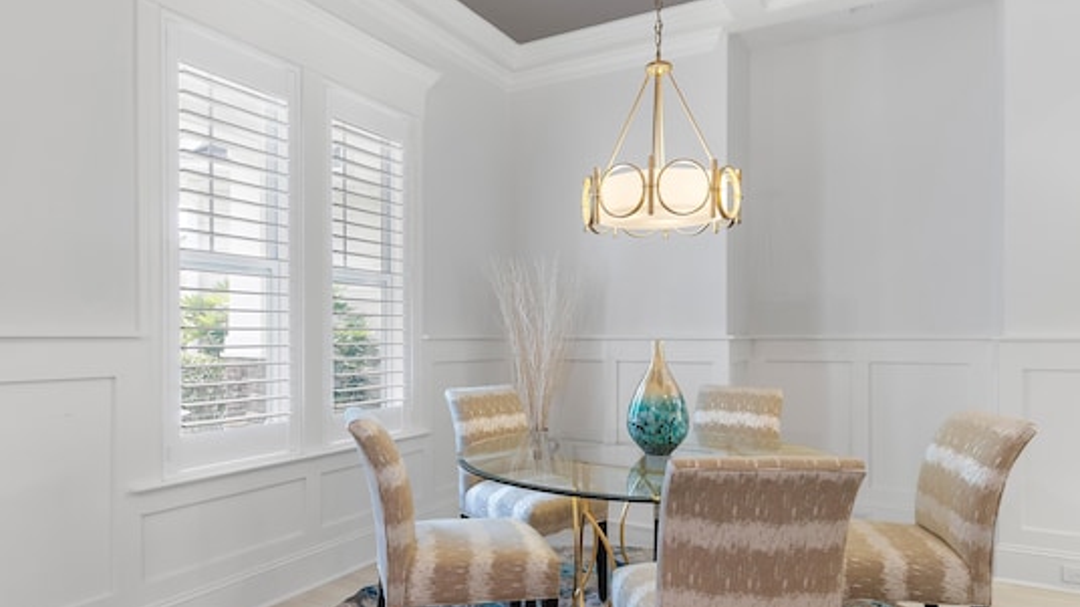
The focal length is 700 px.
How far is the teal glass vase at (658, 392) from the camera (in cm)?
237.9
